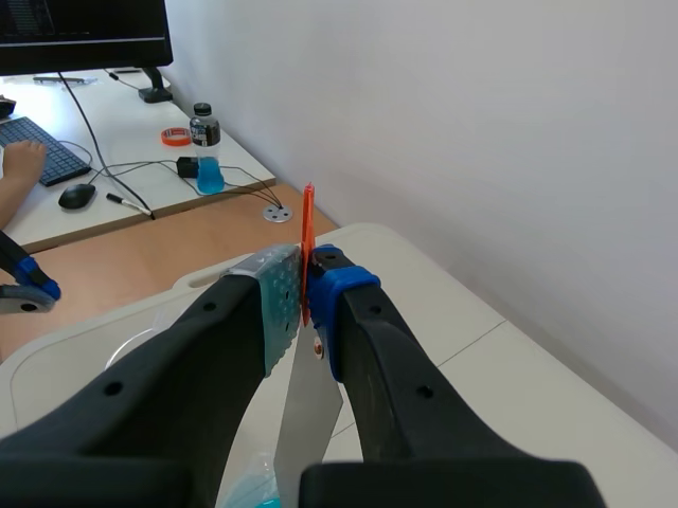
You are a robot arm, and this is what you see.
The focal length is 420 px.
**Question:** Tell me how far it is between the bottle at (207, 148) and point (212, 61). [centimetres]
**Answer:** approx. 44.5 centimetres

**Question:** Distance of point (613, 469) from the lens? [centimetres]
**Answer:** approx. 40.2 centimetres

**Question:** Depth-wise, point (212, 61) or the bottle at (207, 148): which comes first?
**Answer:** the bottle at (207, 148)

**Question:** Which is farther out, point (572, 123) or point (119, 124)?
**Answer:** point (119, 124)

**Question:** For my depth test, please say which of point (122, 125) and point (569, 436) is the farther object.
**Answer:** point (122, 125)

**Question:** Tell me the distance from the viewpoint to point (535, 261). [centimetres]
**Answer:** approx. 63.1 centimetres

